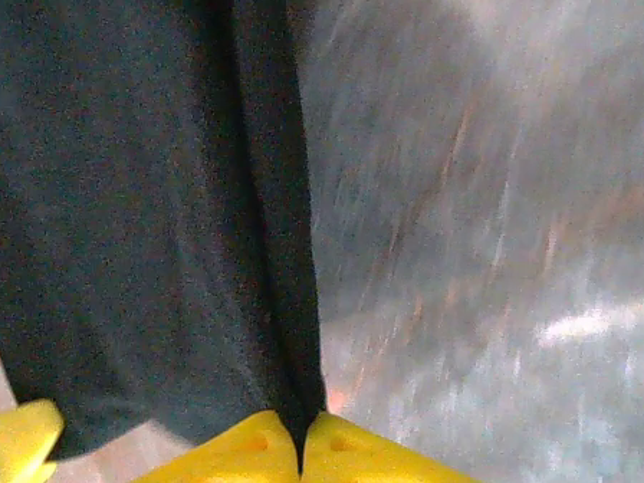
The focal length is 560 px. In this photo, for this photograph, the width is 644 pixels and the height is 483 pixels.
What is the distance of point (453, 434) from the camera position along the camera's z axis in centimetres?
14.6

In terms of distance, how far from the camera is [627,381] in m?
0.108

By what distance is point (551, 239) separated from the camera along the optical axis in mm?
103

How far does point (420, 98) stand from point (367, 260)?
44mm

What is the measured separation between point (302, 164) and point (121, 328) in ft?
0.424

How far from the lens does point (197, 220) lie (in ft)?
0.461

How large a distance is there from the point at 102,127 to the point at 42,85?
30 millimetres

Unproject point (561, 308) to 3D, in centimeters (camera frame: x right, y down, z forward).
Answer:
(4.6, 1.3, 10.9)

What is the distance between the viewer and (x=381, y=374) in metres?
0.152

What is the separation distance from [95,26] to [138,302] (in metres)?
0.096

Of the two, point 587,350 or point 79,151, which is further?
point 79,151

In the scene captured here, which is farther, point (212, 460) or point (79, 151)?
point (79, 151)

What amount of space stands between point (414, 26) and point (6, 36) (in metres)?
0.139

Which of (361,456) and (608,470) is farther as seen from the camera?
(608,470)

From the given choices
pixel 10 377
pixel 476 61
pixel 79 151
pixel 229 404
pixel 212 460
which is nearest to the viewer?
pixel 212 460

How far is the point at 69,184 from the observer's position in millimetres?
189

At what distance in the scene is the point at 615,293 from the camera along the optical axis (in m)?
0.100

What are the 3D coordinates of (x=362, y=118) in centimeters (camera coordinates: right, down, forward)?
(0.8, -2.5, 11.5)

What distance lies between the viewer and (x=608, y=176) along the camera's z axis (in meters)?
0.091

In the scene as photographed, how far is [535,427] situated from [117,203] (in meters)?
0.135

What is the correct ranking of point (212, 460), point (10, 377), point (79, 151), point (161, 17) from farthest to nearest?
point (10, 377), point (79, 151), point (161, 17), point (212, 460)

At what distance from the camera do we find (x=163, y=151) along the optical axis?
5.73 inches

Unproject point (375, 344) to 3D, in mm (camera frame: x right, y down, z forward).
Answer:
(14, 27, 148)
